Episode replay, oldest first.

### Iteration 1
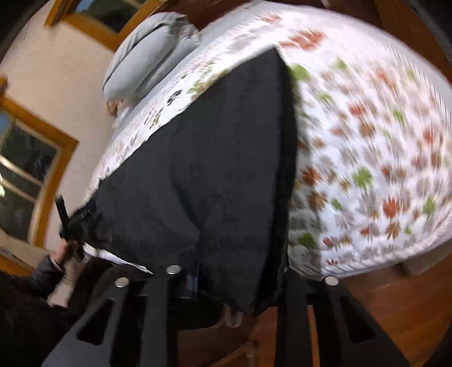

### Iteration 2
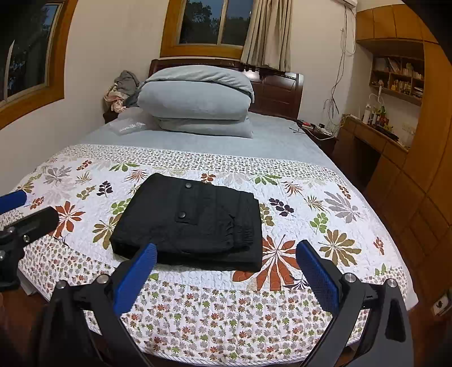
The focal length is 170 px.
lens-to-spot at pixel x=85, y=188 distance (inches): 19
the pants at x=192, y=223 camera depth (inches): 14
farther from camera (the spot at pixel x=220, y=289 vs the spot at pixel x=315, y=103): spot at pixel x=315, y=103
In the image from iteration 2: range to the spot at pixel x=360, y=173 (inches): 70
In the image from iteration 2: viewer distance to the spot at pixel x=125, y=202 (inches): 18
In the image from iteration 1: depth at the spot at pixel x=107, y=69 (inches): 32
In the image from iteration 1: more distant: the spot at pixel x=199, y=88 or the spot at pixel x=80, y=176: spot at pixel x=80, y=176
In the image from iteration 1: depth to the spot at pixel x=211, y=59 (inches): 15
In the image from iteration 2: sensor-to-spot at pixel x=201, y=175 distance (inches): 26
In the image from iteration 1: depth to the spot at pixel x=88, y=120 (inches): 66
